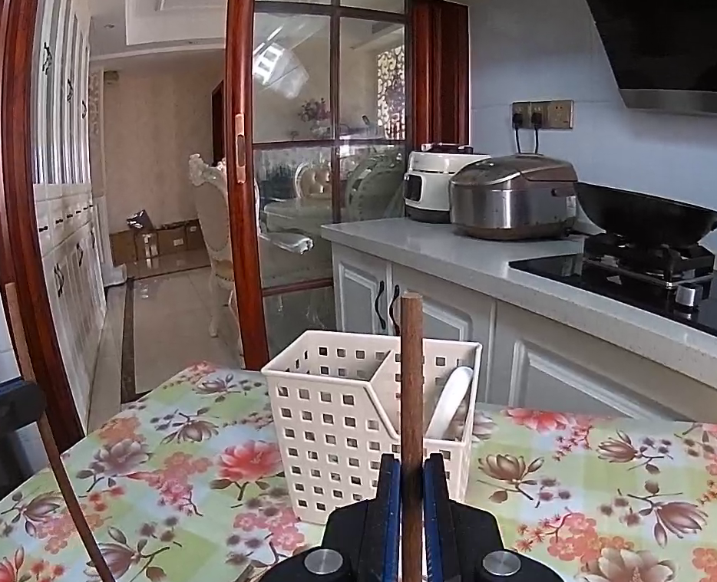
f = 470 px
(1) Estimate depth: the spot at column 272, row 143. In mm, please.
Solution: Approximately 1536 mm.
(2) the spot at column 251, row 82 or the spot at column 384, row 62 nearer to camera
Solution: The spot at column 251, row 82 sits closer.
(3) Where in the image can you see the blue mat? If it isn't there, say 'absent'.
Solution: absent
